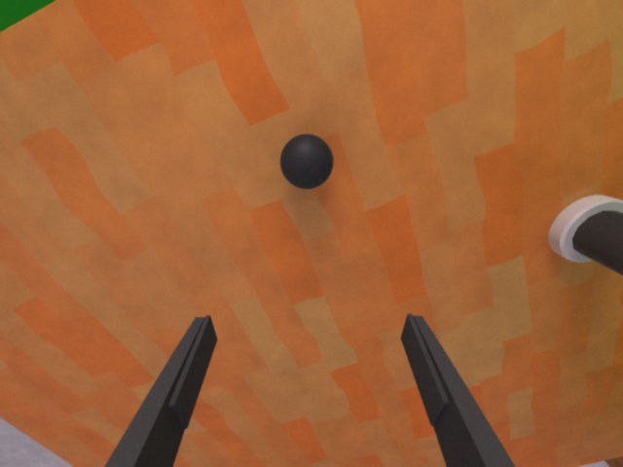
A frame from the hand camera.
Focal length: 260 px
What's the distance between the gripper's fingertips and the ball at pixel column 307, row 161 (centimetres)? Just the number.

16.8

Is my end effector aligned on point column 378, row 224 inside 5 centimetres? (Y/N)

N

Is point column 530, row 20 sitting left or right of the fingertips?

right

Is point column 437, row 53 inside 15 centimetres of the manipulator's finger tips? (Y/N)

N

